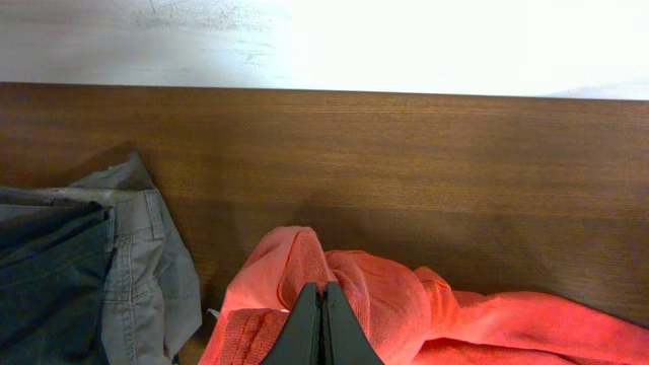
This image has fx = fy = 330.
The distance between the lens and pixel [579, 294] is 35 cm.
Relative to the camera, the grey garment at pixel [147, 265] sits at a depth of 31 cm.
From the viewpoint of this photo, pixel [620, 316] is 35 cm away.
